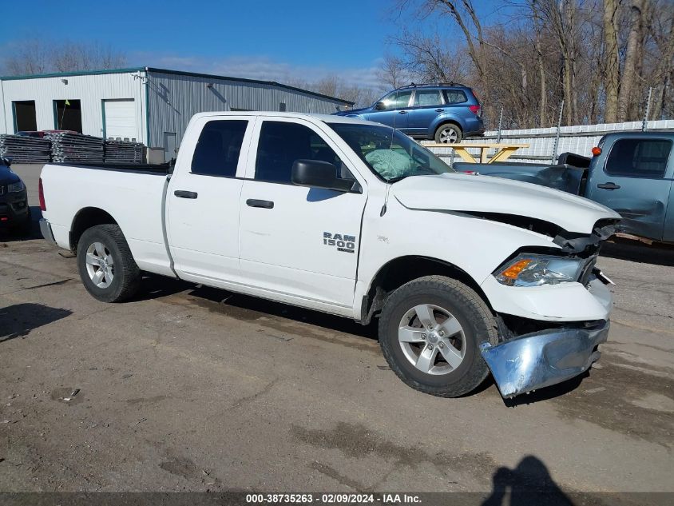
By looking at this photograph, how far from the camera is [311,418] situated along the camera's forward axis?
3711 mm

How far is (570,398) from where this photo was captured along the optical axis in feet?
13.4

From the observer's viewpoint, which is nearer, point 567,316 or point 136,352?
point 567,316

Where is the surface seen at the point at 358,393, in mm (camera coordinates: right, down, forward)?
(161, 1028, 4078)

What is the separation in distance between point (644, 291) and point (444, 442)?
4.93 m

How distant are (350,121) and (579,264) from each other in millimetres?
2381

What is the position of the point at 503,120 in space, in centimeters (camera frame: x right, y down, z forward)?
(895, -713, 2996)

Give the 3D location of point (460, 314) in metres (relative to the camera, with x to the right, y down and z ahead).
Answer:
(0.84, 0.42, 3.77)

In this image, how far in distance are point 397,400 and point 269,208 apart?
1863 millimetres

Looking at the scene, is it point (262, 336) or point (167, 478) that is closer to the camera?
point (167, 478)

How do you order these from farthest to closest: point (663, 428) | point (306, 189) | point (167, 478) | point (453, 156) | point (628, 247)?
1. point (453, 156)
2. point (628, 247)
3. point (306, 189)
4. point (663, 428)
5. point (167, 478)

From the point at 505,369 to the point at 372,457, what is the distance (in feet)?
3.25

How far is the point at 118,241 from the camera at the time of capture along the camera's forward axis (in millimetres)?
5818

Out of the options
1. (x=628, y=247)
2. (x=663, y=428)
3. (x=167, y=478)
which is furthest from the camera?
(x=628, y=247)

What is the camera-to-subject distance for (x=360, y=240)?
4191mm

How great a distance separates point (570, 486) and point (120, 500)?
2.39 metres

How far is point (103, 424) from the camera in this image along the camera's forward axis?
3577mm

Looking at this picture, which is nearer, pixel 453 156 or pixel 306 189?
pixel 306 189

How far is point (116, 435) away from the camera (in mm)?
3458

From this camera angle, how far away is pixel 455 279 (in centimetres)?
399

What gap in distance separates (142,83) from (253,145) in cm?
2930

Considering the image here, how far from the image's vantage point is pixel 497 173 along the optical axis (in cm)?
869

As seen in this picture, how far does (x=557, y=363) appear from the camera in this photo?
11.5 feet
